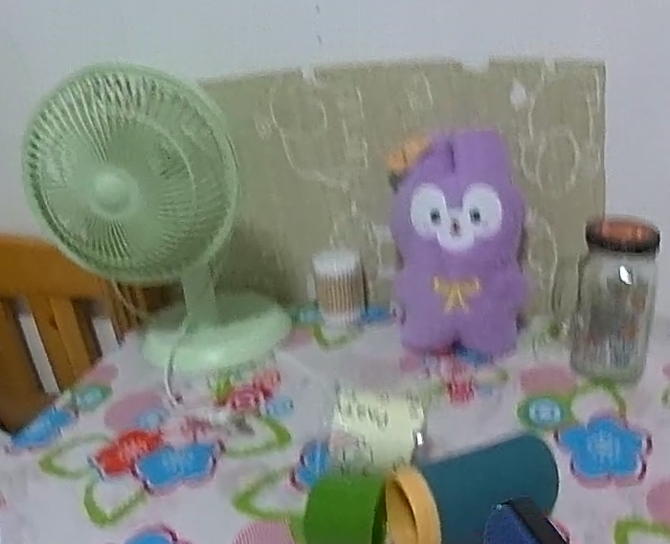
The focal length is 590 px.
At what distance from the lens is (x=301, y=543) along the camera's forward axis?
14.56 inches

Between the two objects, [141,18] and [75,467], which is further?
[141,18]

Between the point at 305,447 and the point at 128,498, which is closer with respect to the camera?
the point at 128,498

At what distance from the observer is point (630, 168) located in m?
0.572

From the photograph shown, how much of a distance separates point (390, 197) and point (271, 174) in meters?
0.142

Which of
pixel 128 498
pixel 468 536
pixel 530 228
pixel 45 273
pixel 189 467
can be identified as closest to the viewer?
pixel 468 536

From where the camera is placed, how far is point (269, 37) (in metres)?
0.621

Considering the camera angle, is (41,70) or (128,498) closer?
(128,498)

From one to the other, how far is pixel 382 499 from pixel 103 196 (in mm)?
343

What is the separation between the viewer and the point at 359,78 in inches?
24.36

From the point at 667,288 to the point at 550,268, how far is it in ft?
0.481

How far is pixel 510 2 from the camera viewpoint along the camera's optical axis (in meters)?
0.544

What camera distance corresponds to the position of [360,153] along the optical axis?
0.650 m

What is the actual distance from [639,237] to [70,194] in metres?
0.511

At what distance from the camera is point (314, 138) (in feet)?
2.157

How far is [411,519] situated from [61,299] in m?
0.642

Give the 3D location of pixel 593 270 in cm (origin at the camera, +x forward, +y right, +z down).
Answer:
(49.5, 23.4, -0.6)

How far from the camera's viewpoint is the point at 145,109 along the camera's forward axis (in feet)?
1.541

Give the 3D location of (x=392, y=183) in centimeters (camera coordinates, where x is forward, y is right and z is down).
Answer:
(64.7, 6.5, -9.8)

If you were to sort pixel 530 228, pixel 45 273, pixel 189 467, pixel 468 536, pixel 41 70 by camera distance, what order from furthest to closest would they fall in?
1. pixel 45 273
2. pixel 41 70
3. pixel 530 228
4. pixel 189 467
5. pixel 468 536

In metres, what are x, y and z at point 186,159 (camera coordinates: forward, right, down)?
(0.486, -0.124, -0.098)

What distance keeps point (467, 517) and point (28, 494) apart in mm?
358

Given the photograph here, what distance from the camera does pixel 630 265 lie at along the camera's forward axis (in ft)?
1.540
